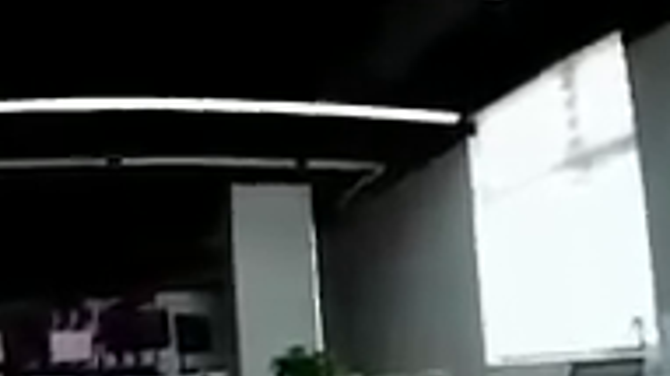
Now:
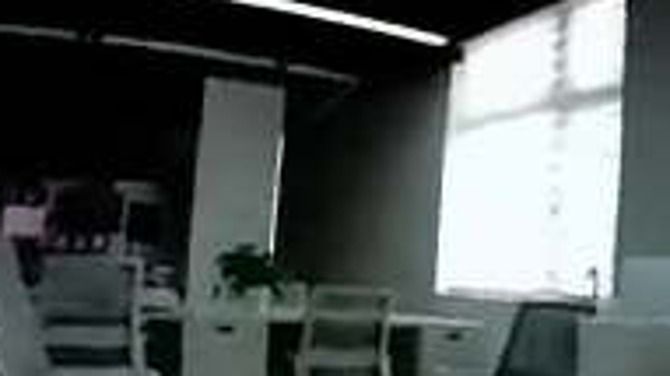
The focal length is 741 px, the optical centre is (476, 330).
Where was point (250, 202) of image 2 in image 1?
[293, 301]
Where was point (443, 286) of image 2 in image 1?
[493, 357]
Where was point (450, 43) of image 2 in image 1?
[462, 119]
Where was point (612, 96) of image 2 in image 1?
[626, 146]
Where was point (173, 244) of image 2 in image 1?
[224, 351]
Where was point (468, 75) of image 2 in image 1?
[484, 147]
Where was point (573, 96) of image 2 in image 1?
[589, 152]
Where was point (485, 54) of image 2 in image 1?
[498, 124]
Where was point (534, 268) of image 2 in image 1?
[578, 330]
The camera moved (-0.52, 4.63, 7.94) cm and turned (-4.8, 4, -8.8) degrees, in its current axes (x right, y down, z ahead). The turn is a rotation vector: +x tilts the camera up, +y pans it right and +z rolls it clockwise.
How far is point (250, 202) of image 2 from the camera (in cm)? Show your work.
Match in image 1: (293, 301)
Lens distortion: too large to triangulate
Estimated depth ≈ 560.8 cm
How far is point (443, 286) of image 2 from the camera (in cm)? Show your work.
Match in image 1: (493, 357)
Lens distortion: small
With the camera's turn undone = (493, 357) rotated by (4.8, -4, 8.8) degrees = (442, 293)
Shift in y = 293 − 286 = 7 px, too small to triangulate
Estimated depth ≈ 492.9 cm
